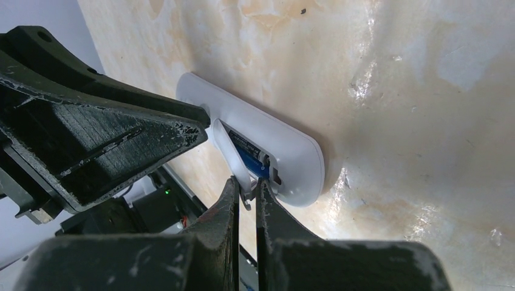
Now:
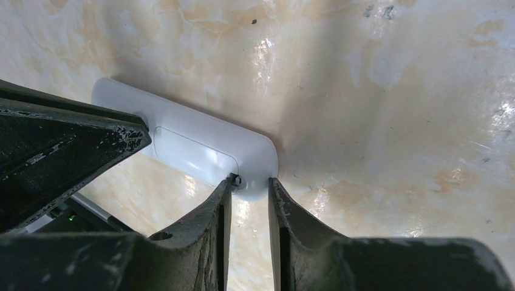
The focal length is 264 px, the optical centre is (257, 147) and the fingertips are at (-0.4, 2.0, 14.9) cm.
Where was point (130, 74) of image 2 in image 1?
[204, 70]
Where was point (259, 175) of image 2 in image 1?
[303, 179]
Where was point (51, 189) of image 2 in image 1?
[124, 173]
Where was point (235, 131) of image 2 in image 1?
[282, 130]
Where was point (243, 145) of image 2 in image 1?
[287, 145]
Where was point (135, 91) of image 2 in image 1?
[207, 85]
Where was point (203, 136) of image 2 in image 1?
[253, 132]
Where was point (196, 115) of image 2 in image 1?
[251, 110]
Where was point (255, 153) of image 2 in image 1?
[298, 155]
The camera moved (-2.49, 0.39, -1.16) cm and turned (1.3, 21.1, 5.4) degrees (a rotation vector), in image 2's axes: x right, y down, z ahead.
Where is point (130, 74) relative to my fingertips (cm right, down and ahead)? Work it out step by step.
In image 1: (204, 70)
Lens distortion: small
Corrected for the turn = (204, 70) rotated by (-1.3, -21.1, -5.4) degrees = (82, 76)
Disparity in x = 82 - 130 = -48 px
Pixels from centre = 82 - 257 = -175 px
Depth = (focal length * move right - pixels from centre * move ahead) / disparity = (264 * (-2.49) - (-175) * (-1.16)) / (-48) = (-657.36 - 203) / (-48) = -860.36 / (-48) = 17.9 cm
Right of the camera = (x - centre x) * depth / focal length = (130 - 257) * 17.9 / 264 = -8.6 cm
Down from the camera = (y - centre y) * depth / focal length = (74 - 147) * 17.9 / 264 = -4.9 cm
Offset = (right, down, depth) - fingertips = (-8.6, -4.9, 17.9) - (-0.4, 2.0, 14.9) = (-8.2, -6.9, 3.0) cm
Between the fingers? no
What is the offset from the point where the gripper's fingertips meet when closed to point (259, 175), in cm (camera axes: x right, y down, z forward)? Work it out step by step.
In image 1: (303, 179)
Lens distortion: small
Corrected for the turn = (303, 179) rotated by (-1.3, -21.1, -5.4) degrees = (208, 185)
Disparity in x = 208 - 259 = -51 px
Pixels from centre = 208 - 257 = -49 px
Depth = (focal length * move right - pixels from centre * move ahead) / disparity = (264 * (-2.49) - (-49) * (-1.16)) / (-51) = (-657.36 - 56.84) / (-51) = -714.2 / (-51) = 14.0 cm
Right of the camera = (x - centre x) * depth / focal length = (259 - 257) * 14.0 / 264 = 0.1 cm
Down from the camera = (y - centre y) * depth / focal length = (175 - 147) * 14.0 / 264 = 1.5 cm
Offset = (right, down, depth) - fingertips = (0.1, 1.5, 14.0) - (-0.4, 2.0, 14.9) = (0.5, -0.5, -0.9) cm
Between the fingers? maybe
